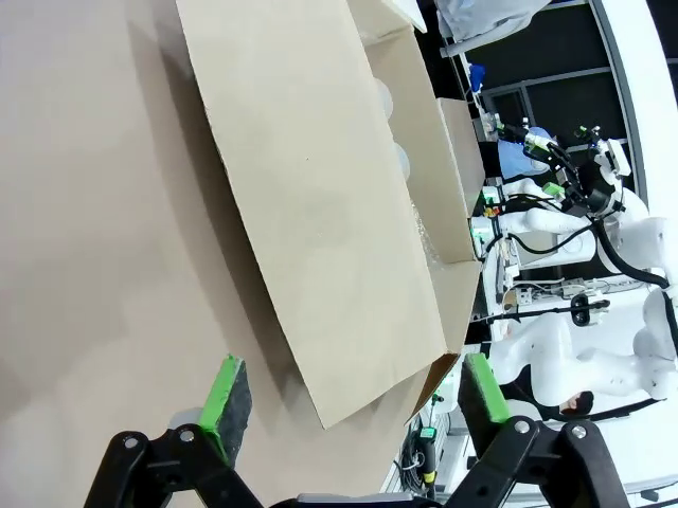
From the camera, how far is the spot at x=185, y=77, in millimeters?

234 millimeters

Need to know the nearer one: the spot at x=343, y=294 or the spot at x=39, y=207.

the spot at x=39, y=207

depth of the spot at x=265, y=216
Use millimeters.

236 millimeters

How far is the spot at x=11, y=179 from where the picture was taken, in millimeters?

129 millimeters

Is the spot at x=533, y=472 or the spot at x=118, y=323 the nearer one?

the spot at x=533, y=472

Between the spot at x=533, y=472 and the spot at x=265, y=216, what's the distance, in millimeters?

200 millimeters

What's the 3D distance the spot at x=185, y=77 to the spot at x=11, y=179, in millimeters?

146 millimeters

